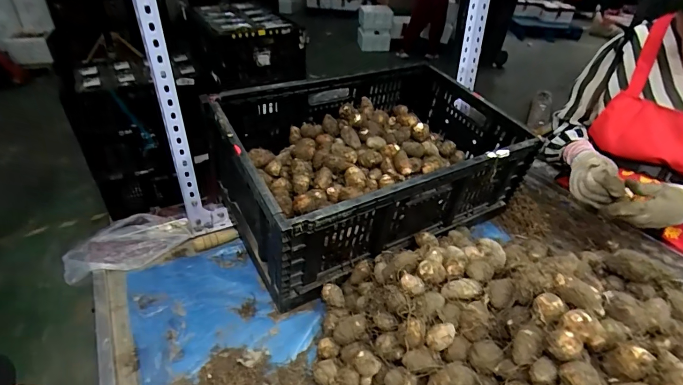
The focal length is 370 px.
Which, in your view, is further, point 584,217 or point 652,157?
point 584,217

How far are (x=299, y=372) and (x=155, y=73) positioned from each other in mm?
550

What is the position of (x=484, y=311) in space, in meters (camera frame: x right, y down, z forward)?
(0.200, 0.167, 0.524)

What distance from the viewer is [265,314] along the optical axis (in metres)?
0.666

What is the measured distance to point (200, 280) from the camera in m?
0.720

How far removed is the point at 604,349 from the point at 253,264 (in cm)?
57.9

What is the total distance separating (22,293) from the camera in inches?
67.61

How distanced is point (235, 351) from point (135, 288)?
24.5 cm

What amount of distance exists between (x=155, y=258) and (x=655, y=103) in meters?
1.063

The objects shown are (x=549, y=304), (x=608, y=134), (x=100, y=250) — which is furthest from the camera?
(x=608, y=134)

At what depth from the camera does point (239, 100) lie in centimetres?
81.2

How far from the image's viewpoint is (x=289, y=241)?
539mm

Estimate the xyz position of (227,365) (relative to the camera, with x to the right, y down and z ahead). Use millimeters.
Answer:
(-175, 266, 575)

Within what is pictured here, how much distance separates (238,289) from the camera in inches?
27.89

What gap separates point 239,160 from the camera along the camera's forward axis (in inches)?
25.01

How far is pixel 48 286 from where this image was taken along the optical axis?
1.743m

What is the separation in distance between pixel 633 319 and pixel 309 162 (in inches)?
24.30

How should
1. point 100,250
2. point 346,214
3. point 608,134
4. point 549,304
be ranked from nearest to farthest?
1. point 549,304
2. point 346,214
3. point 100,250
4. point 608,134

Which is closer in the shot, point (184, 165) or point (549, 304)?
point (549, 304)

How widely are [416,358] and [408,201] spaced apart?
25.2 cm

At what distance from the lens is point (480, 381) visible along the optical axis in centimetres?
48.6

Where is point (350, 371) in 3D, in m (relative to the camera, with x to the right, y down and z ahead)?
(0.013, 0.257, 0.537)

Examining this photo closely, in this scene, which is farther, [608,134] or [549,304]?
[608,134]
